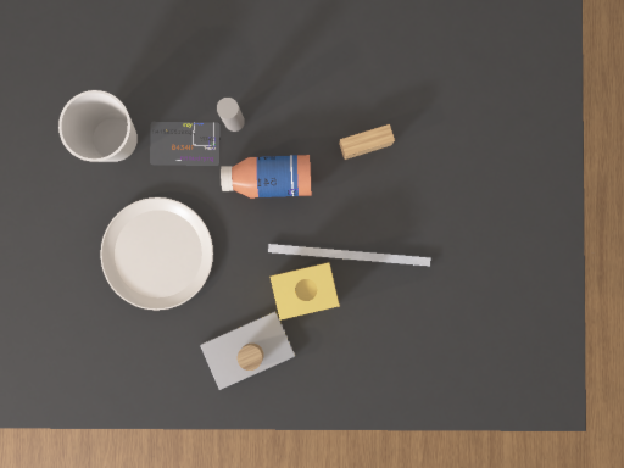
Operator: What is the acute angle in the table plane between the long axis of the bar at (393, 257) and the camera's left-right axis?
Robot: 5°
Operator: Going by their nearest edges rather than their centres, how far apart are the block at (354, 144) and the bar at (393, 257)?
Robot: 4 inches
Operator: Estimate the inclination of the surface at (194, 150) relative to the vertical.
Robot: 90°
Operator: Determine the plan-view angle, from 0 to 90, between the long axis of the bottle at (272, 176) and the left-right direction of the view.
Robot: 2°
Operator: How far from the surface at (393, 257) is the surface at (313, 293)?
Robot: 5 inches
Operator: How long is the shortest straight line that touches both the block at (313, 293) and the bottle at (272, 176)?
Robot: 3 inches
